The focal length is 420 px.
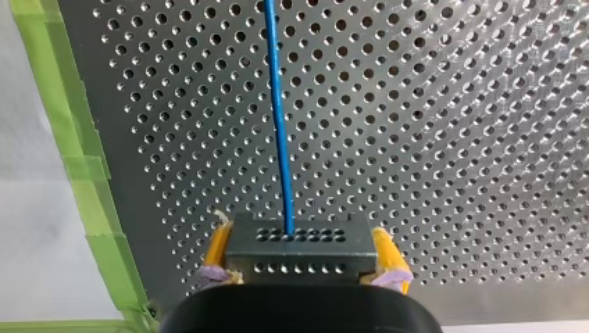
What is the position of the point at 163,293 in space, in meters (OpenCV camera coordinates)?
(-0.151, 0.131, 0.477)

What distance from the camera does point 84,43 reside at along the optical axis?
34.5 cm

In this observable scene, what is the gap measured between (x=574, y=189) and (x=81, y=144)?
1.497 ft

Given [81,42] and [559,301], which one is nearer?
[81,42]

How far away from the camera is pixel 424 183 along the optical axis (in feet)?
1.29

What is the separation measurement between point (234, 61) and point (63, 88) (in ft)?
0.50

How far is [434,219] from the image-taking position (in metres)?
0.41

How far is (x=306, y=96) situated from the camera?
356 millimetres

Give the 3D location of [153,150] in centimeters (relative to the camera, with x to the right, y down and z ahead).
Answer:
(-13.2, -2.6, 38.9)

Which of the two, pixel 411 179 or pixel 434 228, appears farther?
pixel 434 228

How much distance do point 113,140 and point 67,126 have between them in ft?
0.14

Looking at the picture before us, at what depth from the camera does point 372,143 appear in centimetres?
37.4

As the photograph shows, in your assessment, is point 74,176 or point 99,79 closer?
point 99,79

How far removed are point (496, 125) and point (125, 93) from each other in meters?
0.32

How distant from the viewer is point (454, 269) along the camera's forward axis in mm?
437

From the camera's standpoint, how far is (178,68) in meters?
0.36

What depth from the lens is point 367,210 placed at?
16.06 inches
